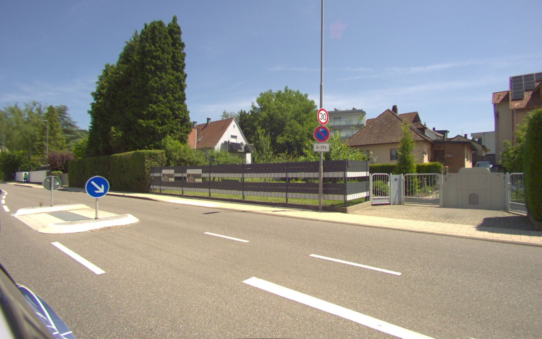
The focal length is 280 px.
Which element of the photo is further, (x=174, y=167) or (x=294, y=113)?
(x=294, y=113)

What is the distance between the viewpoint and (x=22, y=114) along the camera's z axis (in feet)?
162

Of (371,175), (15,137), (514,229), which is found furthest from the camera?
(15,137)

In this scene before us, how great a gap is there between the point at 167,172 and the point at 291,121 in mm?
34262

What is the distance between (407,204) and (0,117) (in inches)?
2517

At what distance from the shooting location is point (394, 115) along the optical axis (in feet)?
106

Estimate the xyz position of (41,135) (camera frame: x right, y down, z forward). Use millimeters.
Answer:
(-36543, -5179, 45591)

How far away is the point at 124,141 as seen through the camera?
23223 millimetres

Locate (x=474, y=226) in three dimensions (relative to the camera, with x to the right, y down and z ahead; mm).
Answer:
(5318, 1439, 7209)

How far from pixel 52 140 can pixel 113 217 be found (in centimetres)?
4733

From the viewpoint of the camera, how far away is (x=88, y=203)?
48.7ft

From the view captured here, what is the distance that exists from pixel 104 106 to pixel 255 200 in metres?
19.8

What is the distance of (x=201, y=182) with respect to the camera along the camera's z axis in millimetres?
15100

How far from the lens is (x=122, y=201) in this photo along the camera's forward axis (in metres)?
15.6

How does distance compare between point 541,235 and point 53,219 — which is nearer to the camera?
point 541,235

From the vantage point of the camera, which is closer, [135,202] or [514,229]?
[514,229]

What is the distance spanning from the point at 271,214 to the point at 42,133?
51.3m

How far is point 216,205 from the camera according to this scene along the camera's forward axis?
12636 mm

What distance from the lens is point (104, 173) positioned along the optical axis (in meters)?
23.4

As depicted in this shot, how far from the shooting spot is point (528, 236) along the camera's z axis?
609cm

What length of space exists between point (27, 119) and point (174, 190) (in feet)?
167

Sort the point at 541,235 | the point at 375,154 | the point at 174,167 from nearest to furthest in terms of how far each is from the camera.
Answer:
1. the point at 541,235
2. the point at 174,167
3. the point at 375,154

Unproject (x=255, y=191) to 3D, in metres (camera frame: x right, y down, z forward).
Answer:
(-0.49, 1.01, 12.53)
